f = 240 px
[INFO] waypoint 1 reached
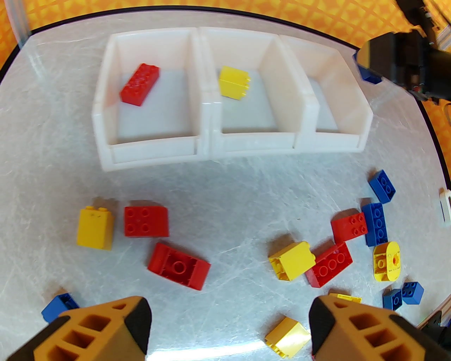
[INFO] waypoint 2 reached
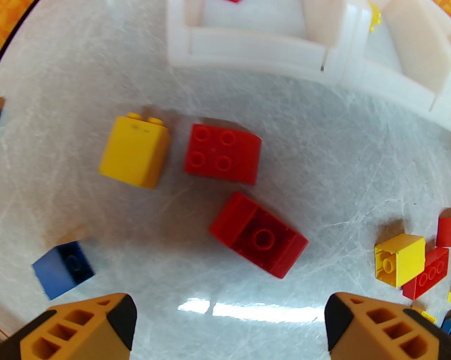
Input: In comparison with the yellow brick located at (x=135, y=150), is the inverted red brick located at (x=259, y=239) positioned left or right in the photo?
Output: Right
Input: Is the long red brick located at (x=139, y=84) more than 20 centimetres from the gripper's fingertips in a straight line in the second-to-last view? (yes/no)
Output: Yes
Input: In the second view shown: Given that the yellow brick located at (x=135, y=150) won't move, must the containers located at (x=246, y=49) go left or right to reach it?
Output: Left
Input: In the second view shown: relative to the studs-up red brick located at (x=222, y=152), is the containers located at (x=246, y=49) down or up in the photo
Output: Up
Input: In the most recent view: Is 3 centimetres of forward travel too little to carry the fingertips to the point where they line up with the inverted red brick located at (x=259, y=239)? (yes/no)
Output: Yes
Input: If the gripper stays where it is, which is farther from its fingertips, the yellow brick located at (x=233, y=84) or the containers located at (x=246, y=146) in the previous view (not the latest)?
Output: The yellow brick
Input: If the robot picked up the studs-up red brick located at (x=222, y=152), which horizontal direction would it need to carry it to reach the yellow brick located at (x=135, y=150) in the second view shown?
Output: Left
